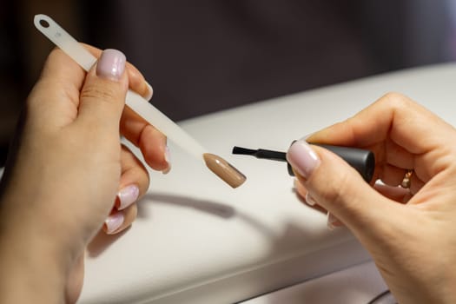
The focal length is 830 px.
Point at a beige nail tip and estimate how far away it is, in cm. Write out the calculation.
Position in the image: (224, 170)
Edge pixels: (202, 155), (242, 183)
Size in pixels = sqrt((242 - 202)^2 + (183 - 155)^2) = 49 px
Physical size ≈ 2.2 cm
Distance = focal length * physical size / size in pixels = 830 * 2.2 / 49 = 37.3 cm
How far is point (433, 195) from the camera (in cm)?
34.3
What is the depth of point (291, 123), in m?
0.440
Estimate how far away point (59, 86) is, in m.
0.363
